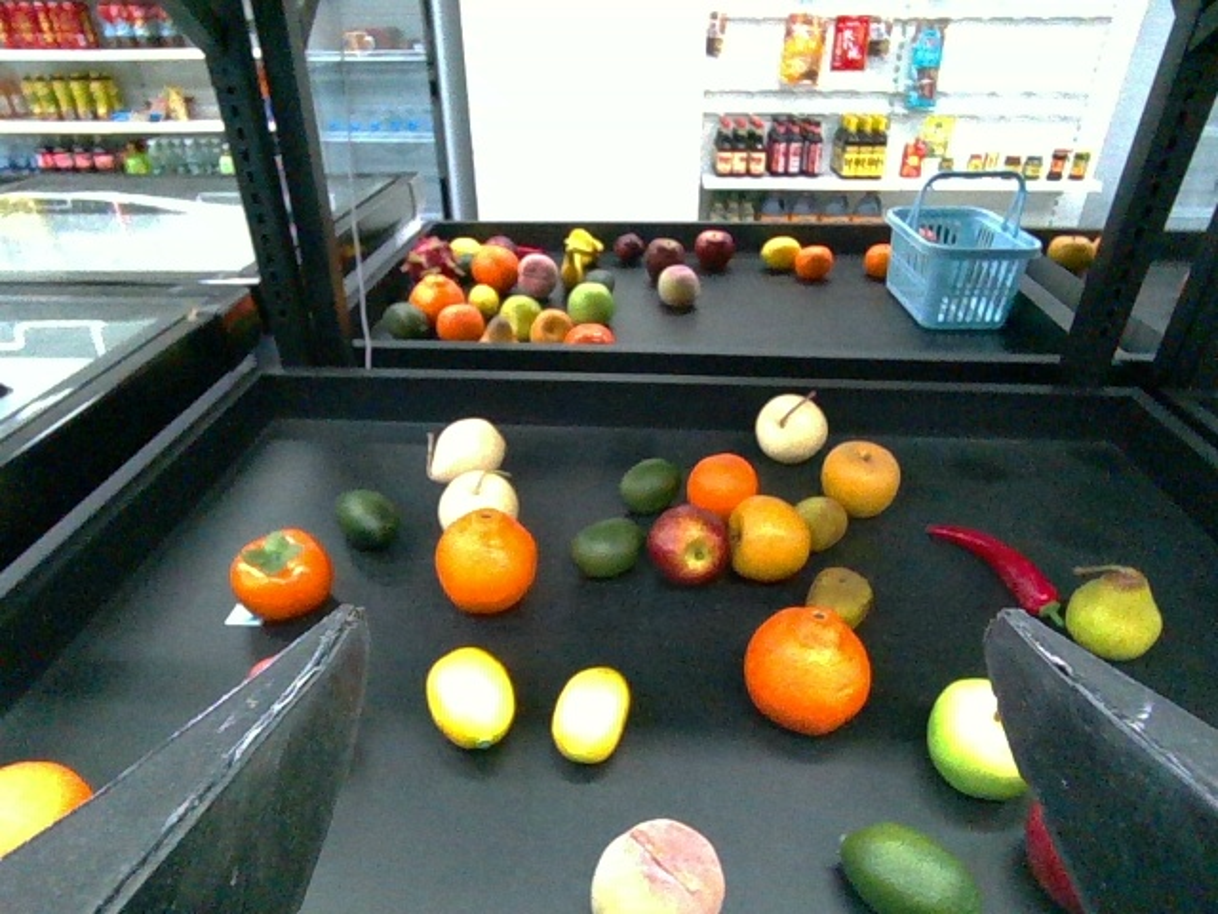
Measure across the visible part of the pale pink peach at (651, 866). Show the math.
Actual size ~ 7.9 cm
Endpoints: (596, 866), (720, 866)
Size in the image = 720 - 596 = 124 px
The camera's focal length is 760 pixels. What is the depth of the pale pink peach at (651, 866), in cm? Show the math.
Depth = focal length * actual size / size in the image = 760 * 7.9 / 124 = 48.4 cm
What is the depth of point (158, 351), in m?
0.978
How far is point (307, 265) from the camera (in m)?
1.035
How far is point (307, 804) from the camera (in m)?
0.084
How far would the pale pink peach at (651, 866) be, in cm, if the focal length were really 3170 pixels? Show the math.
Depth = focal length * actual size / size in the image = 3170 * 7.9 / 124 = 202.0 cm
